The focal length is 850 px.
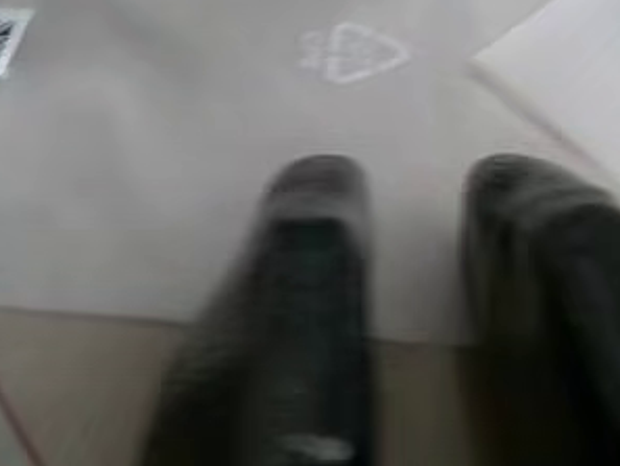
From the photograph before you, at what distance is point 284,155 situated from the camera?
0.112 meters

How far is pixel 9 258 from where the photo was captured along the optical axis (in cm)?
10.8

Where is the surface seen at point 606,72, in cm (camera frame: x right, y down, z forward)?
(4.0, -2.2, 11.5)

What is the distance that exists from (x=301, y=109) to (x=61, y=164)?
3.4 cm

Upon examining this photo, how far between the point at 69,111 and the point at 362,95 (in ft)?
0.138

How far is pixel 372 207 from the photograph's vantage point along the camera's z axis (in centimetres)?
10.6

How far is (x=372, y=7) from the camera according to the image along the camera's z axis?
4.94 inches

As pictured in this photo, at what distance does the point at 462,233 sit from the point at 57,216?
52mm

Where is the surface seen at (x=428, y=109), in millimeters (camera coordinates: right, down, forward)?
(16, -17, 114)

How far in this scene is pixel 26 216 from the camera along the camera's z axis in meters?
0.111

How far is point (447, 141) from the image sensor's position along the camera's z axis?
0.111 meters

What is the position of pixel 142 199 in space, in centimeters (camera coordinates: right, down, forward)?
(-2.2, -0.4, 11.1)

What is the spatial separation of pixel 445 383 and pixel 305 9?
2.42 inches

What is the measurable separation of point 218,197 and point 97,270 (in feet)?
0.059

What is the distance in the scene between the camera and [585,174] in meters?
0.106

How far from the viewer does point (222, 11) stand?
0.127m

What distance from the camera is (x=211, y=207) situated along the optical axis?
0.357 feet

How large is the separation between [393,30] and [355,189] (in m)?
0.033
